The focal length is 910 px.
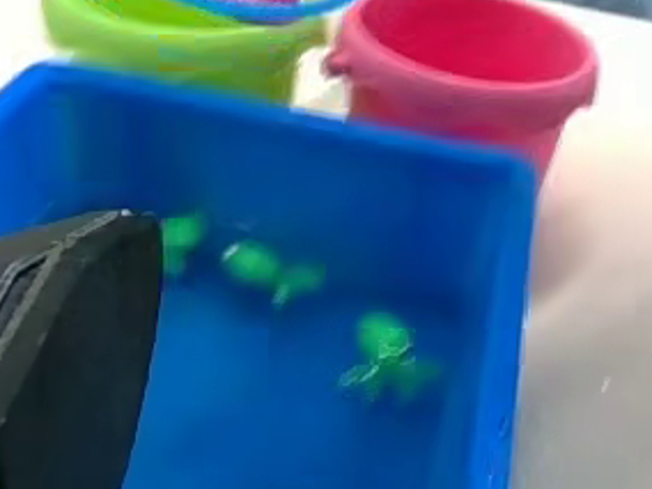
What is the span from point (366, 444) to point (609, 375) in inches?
4.75

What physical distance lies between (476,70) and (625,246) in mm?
116

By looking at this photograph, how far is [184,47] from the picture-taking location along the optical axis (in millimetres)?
349

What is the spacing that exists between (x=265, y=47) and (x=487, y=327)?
15.1 centimetres

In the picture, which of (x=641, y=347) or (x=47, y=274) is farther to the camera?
(x=641, y=347)

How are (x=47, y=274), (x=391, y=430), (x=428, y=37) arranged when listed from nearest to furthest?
(x=47, y=274) → (x=391, y=430) → (x=428, y=37)

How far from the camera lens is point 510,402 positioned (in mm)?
237

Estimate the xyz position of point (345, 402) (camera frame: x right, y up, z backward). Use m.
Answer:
(0.007, -0.055, -0.311)

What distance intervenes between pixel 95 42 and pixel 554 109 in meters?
0.18

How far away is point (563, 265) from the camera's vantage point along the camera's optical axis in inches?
16.68

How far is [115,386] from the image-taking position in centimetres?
8.2

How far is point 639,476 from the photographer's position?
1.028 ft

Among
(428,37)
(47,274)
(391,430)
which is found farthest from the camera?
(428,37)

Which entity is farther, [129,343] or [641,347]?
[641,347]

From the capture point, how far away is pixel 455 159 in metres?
0.32

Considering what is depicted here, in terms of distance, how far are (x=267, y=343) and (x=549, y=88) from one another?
0.481ft

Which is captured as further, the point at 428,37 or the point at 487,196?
the point at 428,37

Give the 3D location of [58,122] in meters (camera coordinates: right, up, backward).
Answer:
(-0.101, 0.046, -0.357)

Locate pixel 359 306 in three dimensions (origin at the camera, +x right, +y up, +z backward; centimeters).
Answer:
(1.3, -2.4, -35.6)

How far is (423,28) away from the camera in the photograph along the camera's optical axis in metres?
0.42

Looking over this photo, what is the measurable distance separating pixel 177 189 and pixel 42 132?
5.4 cm

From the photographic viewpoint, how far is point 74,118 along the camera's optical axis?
355mm

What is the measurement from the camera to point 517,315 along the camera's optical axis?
0.27 metres
